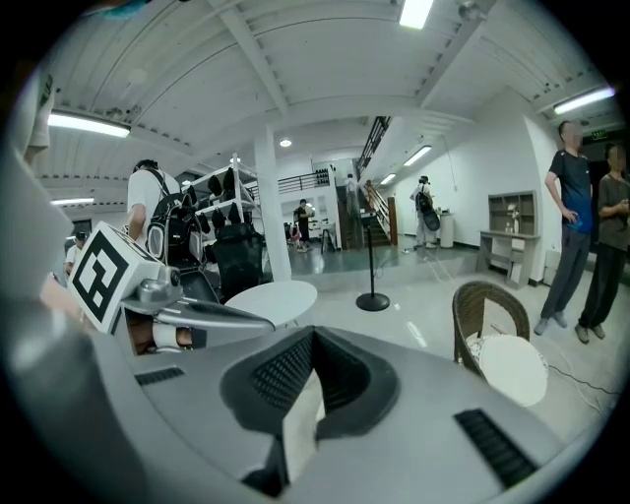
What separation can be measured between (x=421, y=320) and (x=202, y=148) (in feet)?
12.475

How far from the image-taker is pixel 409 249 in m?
2.802

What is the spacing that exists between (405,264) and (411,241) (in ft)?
6.446

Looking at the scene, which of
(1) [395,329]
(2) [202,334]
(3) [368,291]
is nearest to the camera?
(2) [202,334]

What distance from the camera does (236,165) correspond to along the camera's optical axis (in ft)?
4.338

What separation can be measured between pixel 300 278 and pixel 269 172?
151.1 centimetres

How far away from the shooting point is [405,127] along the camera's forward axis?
6.898 ft

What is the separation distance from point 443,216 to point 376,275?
84.86 inches

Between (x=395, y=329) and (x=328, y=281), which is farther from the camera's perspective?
(x=328, y=281)

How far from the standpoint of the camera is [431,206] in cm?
254.7

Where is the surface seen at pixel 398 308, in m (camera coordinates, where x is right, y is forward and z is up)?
(0.865, 1.438, -0.645)

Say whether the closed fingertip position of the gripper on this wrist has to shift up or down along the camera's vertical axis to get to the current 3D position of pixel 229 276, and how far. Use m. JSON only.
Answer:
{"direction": "down", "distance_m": 0.188}

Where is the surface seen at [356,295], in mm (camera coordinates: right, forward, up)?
(502, 1871, -612)

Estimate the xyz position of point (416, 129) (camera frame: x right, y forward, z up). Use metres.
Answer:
(1.949, 2.123, 2.393)

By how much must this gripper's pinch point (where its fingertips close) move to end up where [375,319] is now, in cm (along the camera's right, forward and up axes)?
(57.1, 123.2, -64.3)

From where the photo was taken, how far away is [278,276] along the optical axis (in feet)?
6.539

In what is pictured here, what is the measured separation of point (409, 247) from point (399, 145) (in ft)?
7.951

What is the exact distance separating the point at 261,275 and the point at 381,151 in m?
4.005

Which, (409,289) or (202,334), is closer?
(202,334)

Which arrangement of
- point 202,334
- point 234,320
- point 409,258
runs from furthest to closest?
point 409,258
point 234,320
point 202,334

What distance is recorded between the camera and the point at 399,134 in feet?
7.708

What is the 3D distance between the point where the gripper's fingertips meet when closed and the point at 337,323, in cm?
145.5

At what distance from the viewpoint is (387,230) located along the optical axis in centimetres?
392.4

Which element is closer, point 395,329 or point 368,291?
point 395,329

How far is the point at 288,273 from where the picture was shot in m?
2.102

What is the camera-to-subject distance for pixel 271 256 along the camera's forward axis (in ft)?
6.333

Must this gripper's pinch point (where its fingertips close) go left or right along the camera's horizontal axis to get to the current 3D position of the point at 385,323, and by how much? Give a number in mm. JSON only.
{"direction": "right", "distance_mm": 643}
